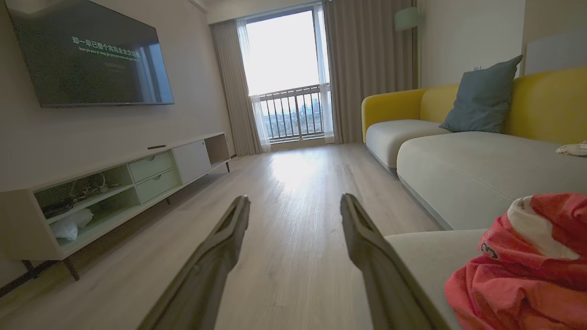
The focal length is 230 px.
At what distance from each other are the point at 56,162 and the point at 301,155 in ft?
7.965

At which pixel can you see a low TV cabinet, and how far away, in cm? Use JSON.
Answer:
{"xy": [137, 183], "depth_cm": 144.5}

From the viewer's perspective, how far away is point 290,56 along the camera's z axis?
3.524 metres

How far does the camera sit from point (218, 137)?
2548mm

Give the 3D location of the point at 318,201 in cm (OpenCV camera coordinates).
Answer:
(17.8, 25.7, 159.3)

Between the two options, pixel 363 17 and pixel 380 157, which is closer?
pixel 380 157

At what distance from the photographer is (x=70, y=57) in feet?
4.414

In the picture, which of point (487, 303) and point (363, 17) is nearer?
point (487, 303)

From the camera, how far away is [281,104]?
12.282ft

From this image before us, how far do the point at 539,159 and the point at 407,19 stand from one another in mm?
3022

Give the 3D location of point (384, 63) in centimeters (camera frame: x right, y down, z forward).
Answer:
(133.2, -148.9, 331.4)

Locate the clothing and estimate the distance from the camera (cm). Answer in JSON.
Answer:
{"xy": [528, 266], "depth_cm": 25.1}

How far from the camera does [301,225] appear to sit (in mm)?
1306

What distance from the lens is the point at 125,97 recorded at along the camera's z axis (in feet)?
5.624

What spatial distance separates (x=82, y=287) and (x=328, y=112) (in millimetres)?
3363

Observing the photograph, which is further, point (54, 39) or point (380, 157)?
point (380, 157)

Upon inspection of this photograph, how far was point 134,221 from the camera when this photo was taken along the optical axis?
1717mm

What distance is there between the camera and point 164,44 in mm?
2336

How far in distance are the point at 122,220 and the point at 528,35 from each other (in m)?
2.898
